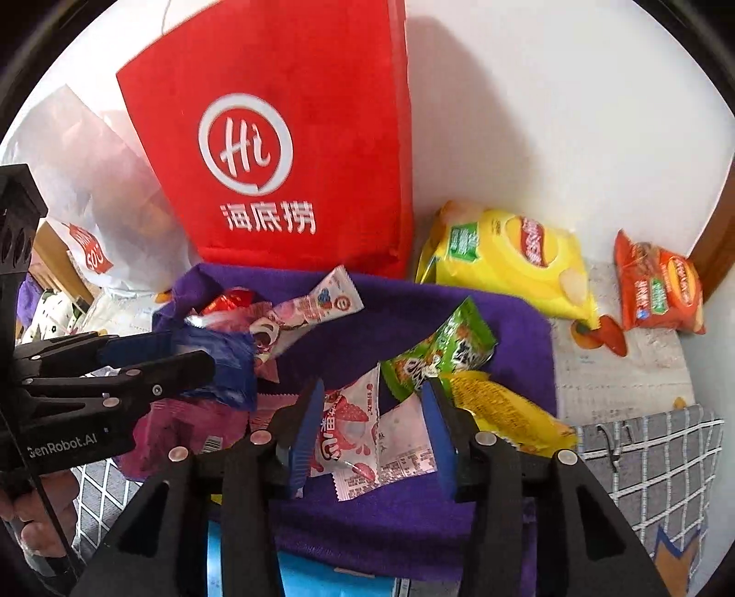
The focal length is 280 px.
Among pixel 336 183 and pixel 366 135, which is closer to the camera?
pixel 366 135

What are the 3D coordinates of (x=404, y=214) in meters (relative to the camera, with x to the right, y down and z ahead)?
(0.023, -0.072, 0.199)

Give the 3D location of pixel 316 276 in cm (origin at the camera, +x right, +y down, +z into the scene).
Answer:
(-4.9, -3.1, 23.9)

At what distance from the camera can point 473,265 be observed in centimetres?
22.7

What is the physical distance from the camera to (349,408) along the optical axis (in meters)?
0.16

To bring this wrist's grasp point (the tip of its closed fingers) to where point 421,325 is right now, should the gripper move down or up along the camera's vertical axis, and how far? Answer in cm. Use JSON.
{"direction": "up", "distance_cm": 2.6}

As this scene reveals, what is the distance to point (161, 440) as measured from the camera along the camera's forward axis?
0.12 metres

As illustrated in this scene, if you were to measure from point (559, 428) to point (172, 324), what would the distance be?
0.32 metres

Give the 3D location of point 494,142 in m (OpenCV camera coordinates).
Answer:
(0.119, -0.167, 0.224)

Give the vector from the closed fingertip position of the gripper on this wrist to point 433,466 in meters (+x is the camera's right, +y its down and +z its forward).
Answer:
(0.035, 0.056, 0.020)

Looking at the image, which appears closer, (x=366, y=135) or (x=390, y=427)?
(x=366, y=135)

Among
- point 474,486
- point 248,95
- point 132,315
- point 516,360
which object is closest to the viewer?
point 474,486

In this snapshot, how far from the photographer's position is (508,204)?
0.890 feet

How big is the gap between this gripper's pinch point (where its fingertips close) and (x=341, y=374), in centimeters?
9.1

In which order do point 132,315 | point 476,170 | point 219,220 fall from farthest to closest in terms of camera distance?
point 132,315 > point 476,170 > point 219,220

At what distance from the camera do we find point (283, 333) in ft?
0.62

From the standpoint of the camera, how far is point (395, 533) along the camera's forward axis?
0.462 ft

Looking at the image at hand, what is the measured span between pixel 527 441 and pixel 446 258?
0.16m

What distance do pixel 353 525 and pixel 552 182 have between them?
1.176 ft

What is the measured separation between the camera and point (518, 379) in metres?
0.18

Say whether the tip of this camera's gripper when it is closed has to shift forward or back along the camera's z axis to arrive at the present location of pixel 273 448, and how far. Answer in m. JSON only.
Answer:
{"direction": "back", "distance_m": 0.056}

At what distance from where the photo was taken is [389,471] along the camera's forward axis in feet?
0.51

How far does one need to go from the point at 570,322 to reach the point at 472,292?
0.391 feet

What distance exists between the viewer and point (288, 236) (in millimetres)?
222

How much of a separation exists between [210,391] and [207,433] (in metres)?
0.03

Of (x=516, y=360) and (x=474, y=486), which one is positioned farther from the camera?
(x=516, y=360)

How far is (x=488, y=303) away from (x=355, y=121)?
165 millimetres
